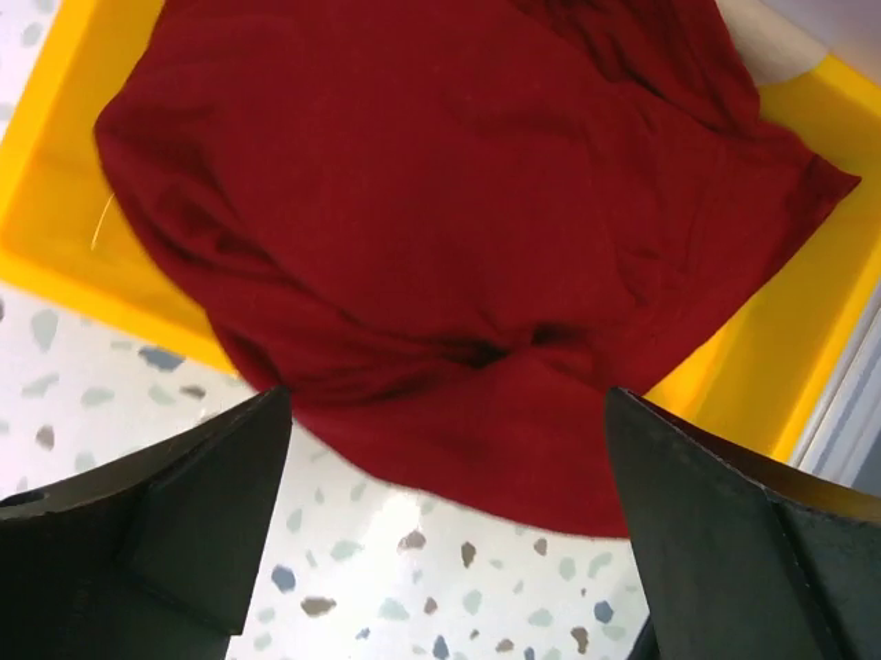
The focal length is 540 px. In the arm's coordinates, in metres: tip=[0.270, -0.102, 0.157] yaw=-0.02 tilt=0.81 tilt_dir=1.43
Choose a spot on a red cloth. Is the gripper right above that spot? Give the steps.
Red cloth: pixel (450, 219)
Going straight down, the gripper lands at: (427, 373)
Offset right in the image ≈ 0.011 m
Offset up in the image ≈ 0.060 m
Image right, in the arm's axes = (cos(yaw), sin(yaw)) = (cos(-0.02), sin(-0.02)) = (1.000, -0.020)
Image up, in the arm's axes = (-sin(yaw), cos(yaw)) = (0.020, 1.000)
Move = offset right × image right + offset up × image up = 0.011 × (1.000, -0.020) + 0.060 × (0.020, 1.000) = (0.012, 0.060) m
New position = tip + move = (0.270, -0.102) + (0.012, 0.060) = (0.282, -0.042) m
Length of the move = √(0.012² + 0.060²) = 0.061 m
Lined up (within 0.02 m)? 0.061 ≥ 0.02, so no
